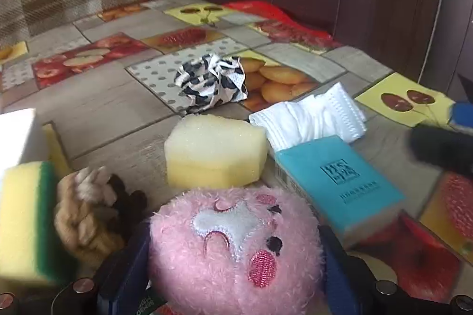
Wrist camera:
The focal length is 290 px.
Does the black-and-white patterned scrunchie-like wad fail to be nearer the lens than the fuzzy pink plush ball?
yes

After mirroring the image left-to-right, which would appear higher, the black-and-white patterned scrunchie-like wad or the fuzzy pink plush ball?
the black-and-white patterned scrunchie-like wad

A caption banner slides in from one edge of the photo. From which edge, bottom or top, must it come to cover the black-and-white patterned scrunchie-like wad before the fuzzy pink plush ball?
top

